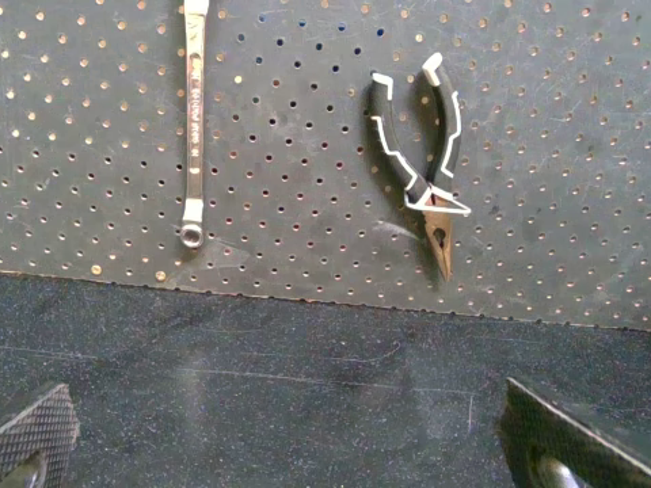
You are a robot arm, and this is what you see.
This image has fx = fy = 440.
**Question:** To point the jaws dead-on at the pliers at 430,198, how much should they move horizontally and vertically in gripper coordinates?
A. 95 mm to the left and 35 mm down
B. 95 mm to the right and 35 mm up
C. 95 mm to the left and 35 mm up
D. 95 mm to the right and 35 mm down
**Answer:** D. 95 mm to the right and 35 mm down

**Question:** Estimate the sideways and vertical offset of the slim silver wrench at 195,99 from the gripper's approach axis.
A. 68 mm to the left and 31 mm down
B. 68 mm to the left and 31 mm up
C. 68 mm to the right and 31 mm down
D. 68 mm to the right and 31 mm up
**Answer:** B. 68 mm to the left and 31 mm up

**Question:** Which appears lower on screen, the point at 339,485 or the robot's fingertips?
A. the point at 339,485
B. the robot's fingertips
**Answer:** A. the point at 339,485

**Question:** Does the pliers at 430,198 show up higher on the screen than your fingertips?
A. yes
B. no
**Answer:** A. yes

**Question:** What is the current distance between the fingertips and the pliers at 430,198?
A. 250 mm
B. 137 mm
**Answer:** A. 250 mm

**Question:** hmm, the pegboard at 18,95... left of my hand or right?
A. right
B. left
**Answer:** B. left

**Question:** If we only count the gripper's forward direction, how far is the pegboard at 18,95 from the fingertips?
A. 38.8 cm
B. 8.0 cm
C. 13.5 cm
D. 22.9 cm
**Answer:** D. 22.9 cm

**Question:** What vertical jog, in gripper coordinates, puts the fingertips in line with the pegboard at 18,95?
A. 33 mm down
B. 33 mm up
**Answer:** B. 33 mm up

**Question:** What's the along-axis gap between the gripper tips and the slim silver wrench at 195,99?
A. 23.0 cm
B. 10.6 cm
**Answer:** A. 23.0 cm

